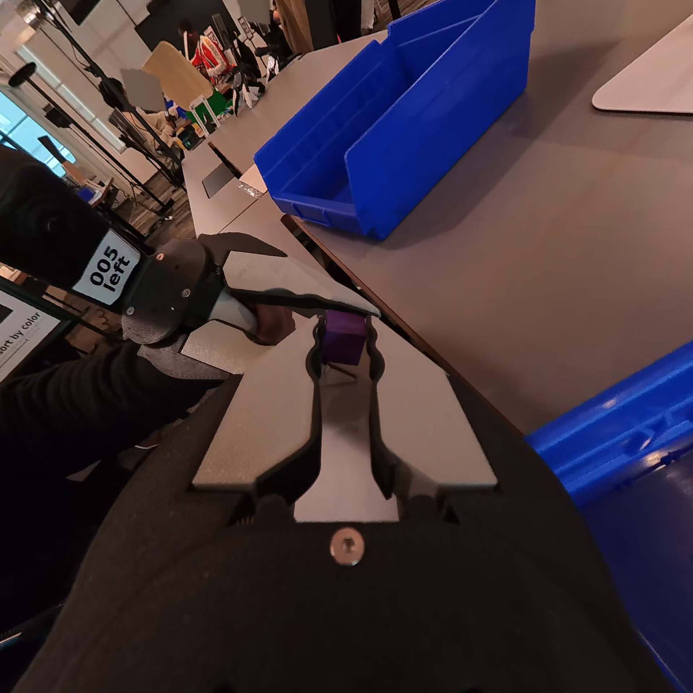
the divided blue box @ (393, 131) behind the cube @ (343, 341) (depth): 12.4cm
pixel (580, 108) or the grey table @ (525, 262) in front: the grey table @ (525, 262)
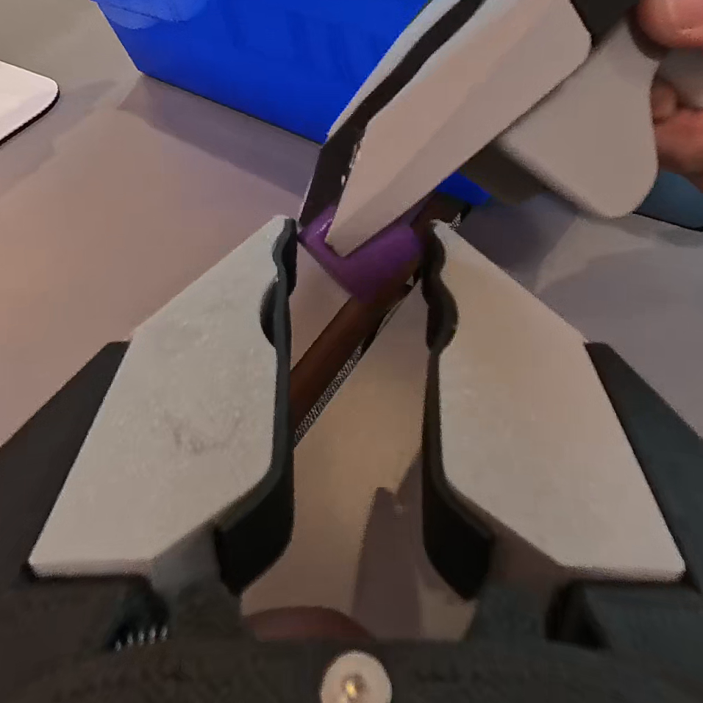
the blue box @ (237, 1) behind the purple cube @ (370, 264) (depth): 11.1cm
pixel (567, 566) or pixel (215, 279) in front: pixel (567, 566)
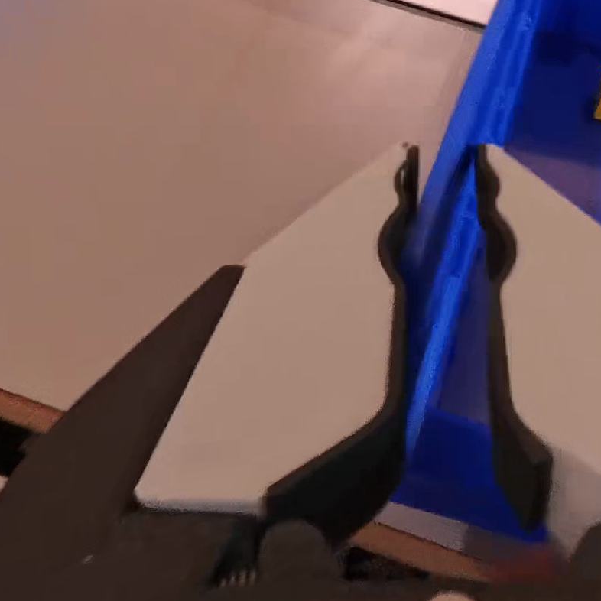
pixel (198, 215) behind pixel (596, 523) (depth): 18.6cm
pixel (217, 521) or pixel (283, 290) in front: pixel (217, 521)
